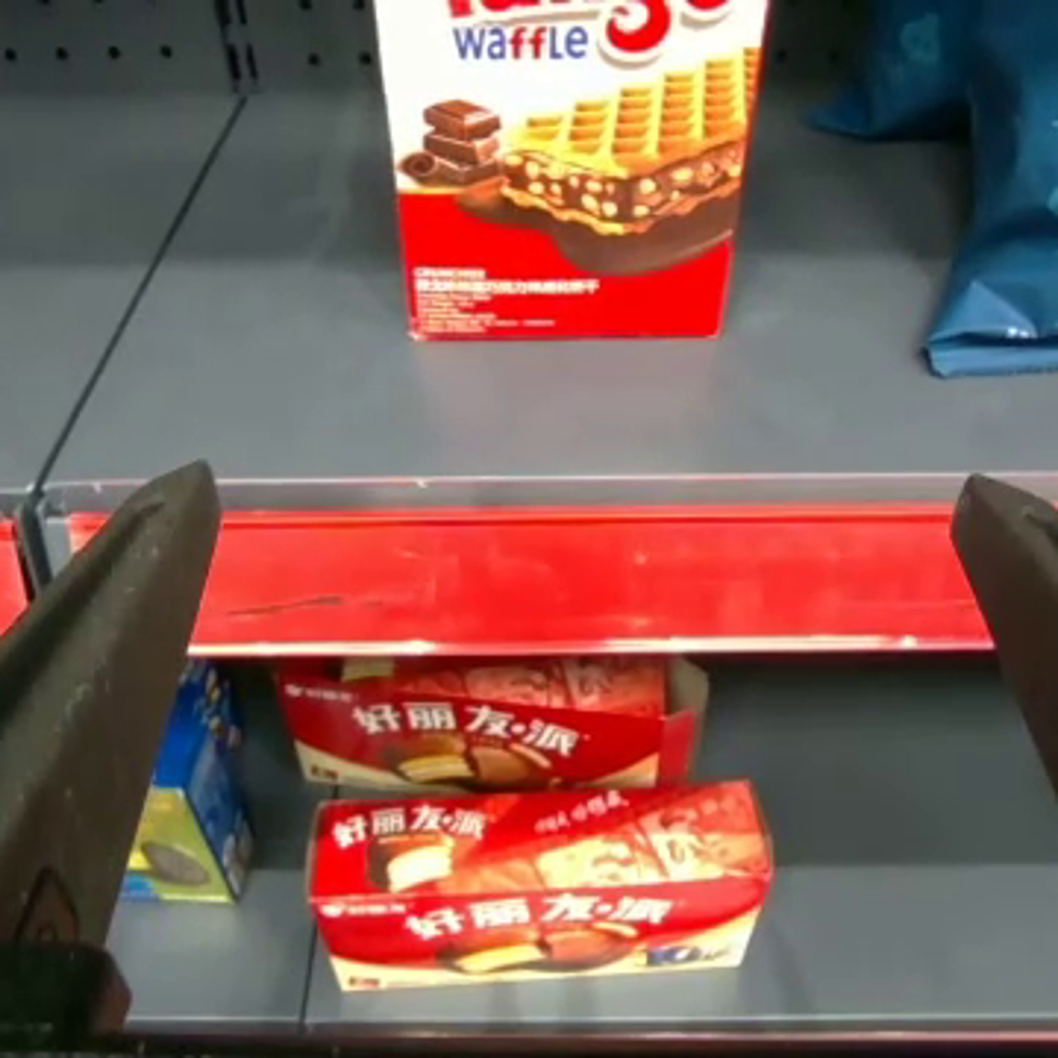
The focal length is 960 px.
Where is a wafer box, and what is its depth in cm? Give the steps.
Position in the image: (571, 104)
Opposite edges: (395, 168), (745, 168)
Apparent size = 745 - 395 = 350 px
Physical size: about 10.3 cm
Depth = focal length * physical size / apparent size = 960 * 10.3 / 350 = 28.3 cm
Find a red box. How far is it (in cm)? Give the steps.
Position in the image: (577, 883)
Opposite edges: (313, 898), (771, 874)
Apparent size = sqrt((771 - 313)^2 + (898 - 874)^2) = 459 px
Physical size: about 24.0 cm
Depth = focal length * physical size / apparent size = 960 * 24.0 / 459 = 50.2 cm
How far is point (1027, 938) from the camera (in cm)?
60.3
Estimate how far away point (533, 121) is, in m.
0.272
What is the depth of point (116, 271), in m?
0.349
